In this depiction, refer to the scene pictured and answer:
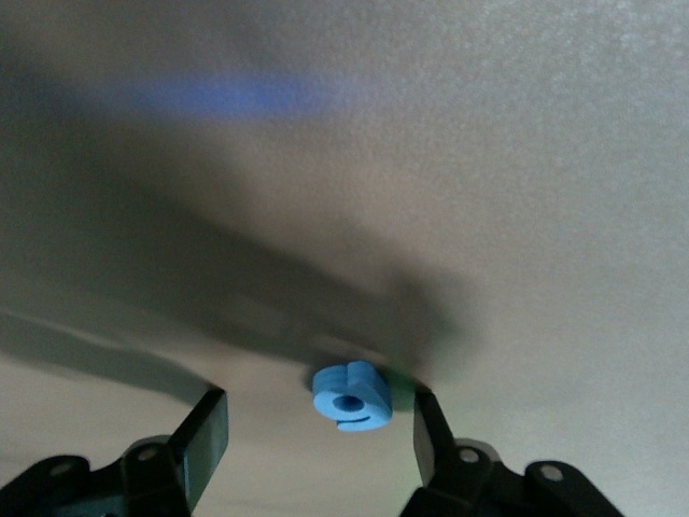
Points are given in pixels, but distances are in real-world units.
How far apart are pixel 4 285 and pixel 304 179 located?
0.284 feet

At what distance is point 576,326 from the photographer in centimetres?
12.0

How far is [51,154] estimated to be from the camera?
0.081m

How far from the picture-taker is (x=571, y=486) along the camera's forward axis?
9.8cm

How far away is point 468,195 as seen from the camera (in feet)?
0.289

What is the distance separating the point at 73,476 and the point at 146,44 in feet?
0.321

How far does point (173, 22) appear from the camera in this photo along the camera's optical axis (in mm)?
65

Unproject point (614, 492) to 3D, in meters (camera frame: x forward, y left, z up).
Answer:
(0.222, -0.143, -0.123)

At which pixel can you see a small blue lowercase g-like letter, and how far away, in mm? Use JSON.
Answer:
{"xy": [351, 395], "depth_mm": 141}

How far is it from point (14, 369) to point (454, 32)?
162 millimetres

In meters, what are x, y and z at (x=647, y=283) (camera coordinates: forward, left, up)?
(0.107, -0.078, -0.005)

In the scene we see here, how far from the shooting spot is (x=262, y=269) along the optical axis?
4.09 inches

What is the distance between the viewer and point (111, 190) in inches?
3.43

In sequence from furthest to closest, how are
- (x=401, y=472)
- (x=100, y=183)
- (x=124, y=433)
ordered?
(x=401, y=472) > (x=124, y=433) > (x=100, y=183)

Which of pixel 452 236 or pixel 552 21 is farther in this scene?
pixel 452 236

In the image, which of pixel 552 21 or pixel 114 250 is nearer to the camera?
pixel 552 21

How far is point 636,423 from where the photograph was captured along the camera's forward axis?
0.164 m

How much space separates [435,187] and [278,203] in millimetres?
33
